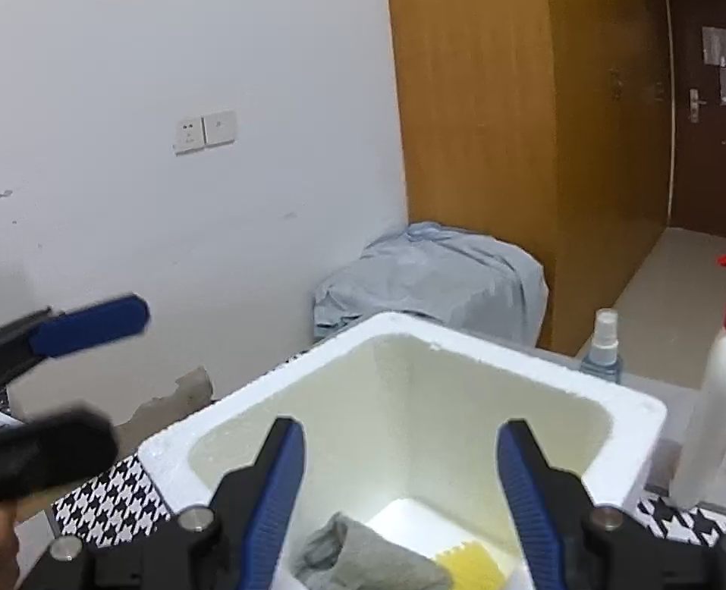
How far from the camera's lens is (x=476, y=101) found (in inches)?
53.55

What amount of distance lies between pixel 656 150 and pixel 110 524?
10.369 feet

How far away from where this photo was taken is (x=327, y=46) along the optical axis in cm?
129.5

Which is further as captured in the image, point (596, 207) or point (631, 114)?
point (631, 114)

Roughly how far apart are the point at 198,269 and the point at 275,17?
2.436ft

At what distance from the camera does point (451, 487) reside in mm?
285

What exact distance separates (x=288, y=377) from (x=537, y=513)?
174 millimetres

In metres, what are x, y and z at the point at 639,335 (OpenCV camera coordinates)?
(1.243, 0.178, 1.833)

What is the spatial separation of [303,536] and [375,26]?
5.129ft

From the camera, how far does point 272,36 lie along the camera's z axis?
115.8cm

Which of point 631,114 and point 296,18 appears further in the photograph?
point 631,114

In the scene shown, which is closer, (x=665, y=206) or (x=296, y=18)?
(x=296, y=18)

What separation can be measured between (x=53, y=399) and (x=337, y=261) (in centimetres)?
96.9

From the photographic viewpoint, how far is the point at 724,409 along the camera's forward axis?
0.232 meters

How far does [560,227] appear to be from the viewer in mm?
1363

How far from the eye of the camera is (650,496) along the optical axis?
0.294 m

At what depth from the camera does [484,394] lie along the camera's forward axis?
0.237 meters

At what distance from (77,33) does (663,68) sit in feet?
10.788

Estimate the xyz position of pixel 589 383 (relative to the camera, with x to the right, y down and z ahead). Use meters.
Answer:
(0.105, 0.041, 0.197)

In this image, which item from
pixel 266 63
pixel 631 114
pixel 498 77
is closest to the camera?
pixel 266 63

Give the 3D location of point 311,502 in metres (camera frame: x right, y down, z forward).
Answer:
(-0.033, 0.125, 0.261)

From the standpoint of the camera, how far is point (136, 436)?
3.693 ft

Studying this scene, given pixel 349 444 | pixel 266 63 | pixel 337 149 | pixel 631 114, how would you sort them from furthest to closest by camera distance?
pixel 631 114
pixel 337 149
pixel 266 63
pixel 349 444
